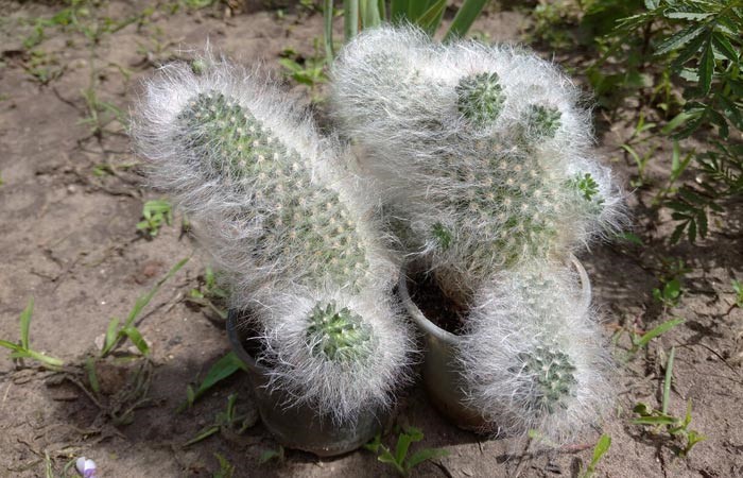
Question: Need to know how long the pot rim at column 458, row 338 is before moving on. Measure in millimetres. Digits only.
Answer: 72

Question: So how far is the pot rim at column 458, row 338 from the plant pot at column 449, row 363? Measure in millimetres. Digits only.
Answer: 19

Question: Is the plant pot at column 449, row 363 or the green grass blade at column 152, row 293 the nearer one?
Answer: plant pot

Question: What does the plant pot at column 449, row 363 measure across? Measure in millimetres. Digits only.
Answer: 83

